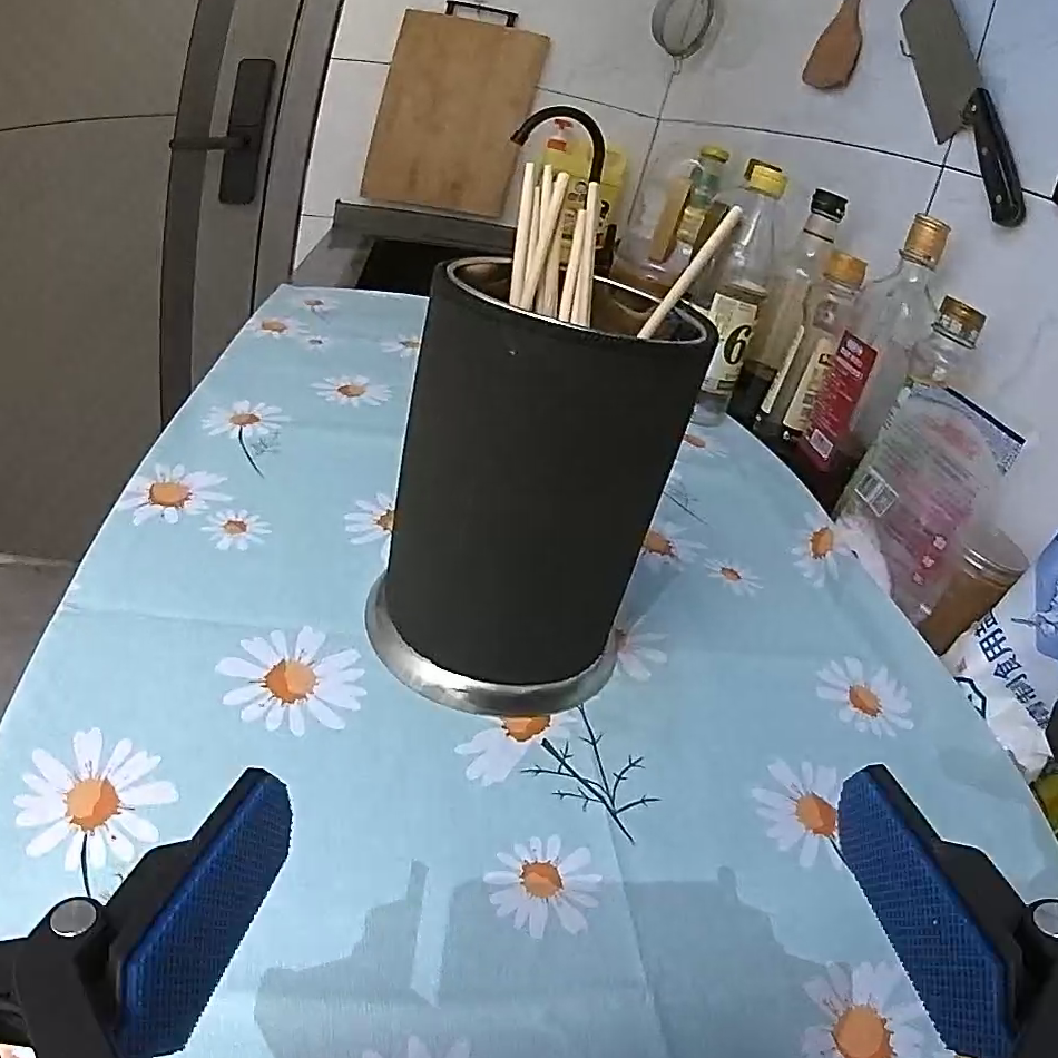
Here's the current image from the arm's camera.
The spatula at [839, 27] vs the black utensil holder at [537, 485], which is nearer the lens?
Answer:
black utensil holder
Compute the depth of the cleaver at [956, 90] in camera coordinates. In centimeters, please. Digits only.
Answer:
38.8
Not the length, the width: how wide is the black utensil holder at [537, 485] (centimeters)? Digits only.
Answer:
9.7
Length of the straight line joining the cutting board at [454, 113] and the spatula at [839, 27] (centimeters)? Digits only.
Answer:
68.7
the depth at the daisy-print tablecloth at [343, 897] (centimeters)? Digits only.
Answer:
19.9
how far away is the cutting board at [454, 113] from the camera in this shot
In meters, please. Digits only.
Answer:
0.965
